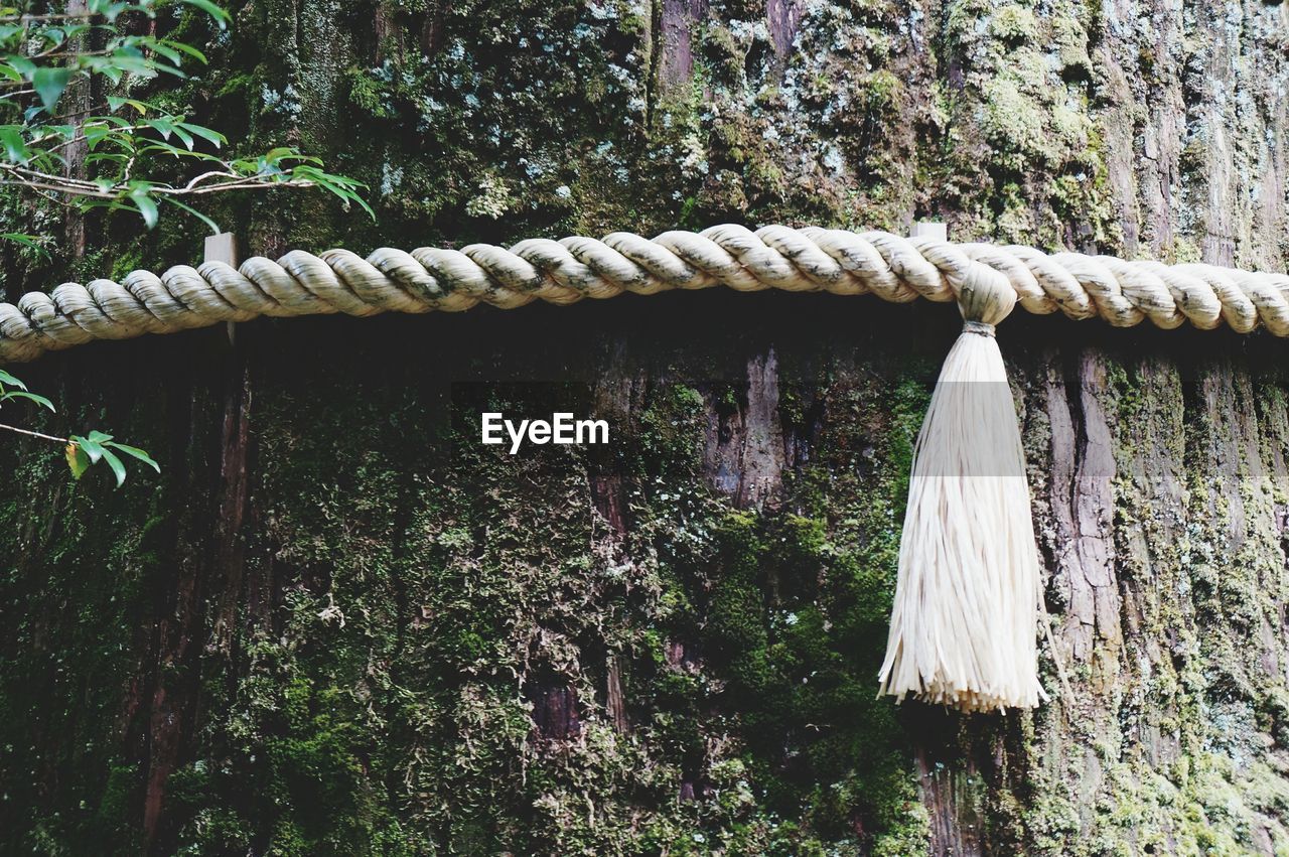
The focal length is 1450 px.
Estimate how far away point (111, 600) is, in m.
1.650
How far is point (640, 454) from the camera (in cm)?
156.1
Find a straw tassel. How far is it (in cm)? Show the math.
Pixel: (970, 531)
Endpoints: (962, 709), (977, 264)
Span in the image = √((977 − 962)² + (709 − 264)²) = 445 px
Actual span ≈ 45.0 cm
Distance from the camera = focal length × actual span ÷ span in the image = 1450 × 45.0 ÷ 445 = 146.6 cm
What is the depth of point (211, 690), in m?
1.565
